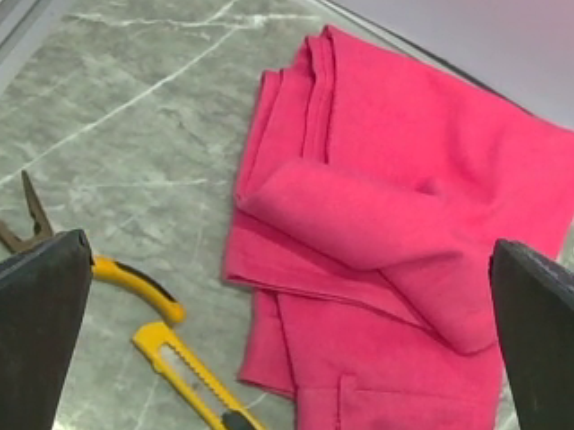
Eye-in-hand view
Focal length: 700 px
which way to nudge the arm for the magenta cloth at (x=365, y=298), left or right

right

